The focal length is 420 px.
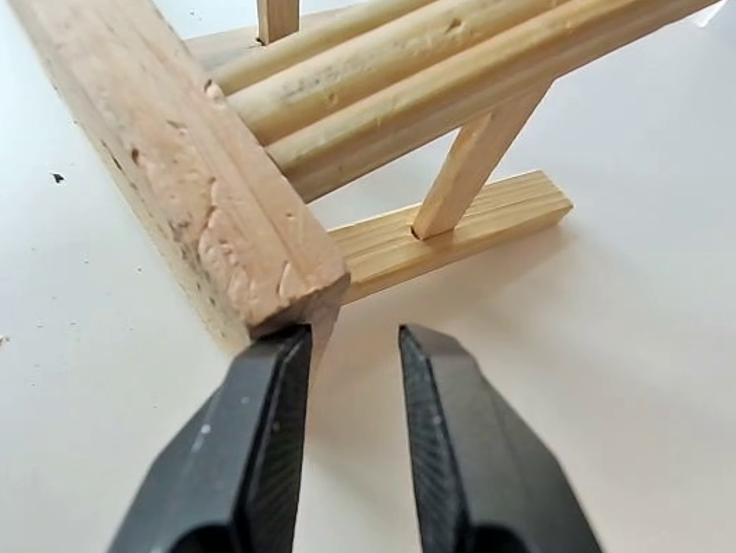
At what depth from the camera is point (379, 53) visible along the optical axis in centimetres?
11.0

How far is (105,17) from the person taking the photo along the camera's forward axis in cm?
11.1

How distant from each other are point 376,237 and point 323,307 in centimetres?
12.4

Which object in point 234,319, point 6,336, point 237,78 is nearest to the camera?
point 234,319

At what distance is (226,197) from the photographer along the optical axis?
9.1 cm

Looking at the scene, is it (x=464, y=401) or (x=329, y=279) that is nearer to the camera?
(x=464, y=401)

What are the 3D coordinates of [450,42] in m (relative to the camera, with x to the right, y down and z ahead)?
(0.021, -0.058, 0.112)

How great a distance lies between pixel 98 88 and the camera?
101 millimetres

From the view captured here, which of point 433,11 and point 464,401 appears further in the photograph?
point 433,11

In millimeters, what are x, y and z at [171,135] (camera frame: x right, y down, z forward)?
(-43, -31, 96)

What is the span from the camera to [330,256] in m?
0.090

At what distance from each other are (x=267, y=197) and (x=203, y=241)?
1.7 centimetres

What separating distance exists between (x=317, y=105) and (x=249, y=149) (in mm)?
22

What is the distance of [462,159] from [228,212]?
10.2 centimetres

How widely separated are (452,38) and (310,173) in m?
0.050

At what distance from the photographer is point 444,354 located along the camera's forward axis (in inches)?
3.05

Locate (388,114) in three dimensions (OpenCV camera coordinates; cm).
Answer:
(0.5, -3.9, 10.6)

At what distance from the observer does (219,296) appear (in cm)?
8.8

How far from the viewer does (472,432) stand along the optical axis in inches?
2.44

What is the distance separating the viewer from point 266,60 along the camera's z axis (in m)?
0.113

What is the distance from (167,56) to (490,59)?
79 millimetres

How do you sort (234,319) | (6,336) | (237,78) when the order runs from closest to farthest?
(234,319) → (237,78) → (6,336)
